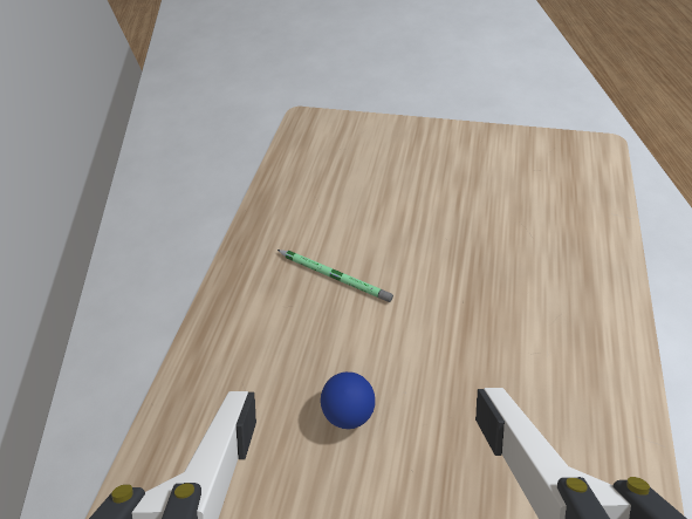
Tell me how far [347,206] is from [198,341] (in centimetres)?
19.4

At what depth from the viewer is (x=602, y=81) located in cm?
185.8

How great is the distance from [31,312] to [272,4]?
640mm

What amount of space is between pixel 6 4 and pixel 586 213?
3.165ft

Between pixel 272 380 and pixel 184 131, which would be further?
pixel 184 131

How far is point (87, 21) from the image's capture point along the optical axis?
1023mm

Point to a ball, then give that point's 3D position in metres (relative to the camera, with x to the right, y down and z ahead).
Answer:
(348,400), at (0.001, 0.096, 0.301)

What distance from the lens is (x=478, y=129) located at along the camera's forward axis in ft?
1.663

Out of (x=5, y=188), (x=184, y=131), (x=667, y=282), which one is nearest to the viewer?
(x=667, y=282)

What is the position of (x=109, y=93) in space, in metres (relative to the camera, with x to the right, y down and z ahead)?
(-0.584, -0.410, 1.085)

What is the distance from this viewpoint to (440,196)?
0.453m

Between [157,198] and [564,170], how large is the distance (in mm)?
435

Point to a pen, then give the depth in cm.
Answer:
[337,275], 39.7 cm

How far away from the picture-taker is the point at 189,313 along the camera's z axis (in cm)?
39.5

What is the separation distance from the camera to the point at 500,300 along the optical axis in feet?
1.248

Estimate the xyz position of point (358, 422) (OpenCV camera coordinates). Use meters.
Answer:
(0.009, 0.113, 0.306)

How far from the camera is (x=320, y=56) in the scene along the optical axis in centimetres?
62.2

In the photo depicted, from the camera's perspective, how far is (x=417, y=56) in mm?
603

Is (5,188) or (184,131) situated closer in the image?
(184,131)
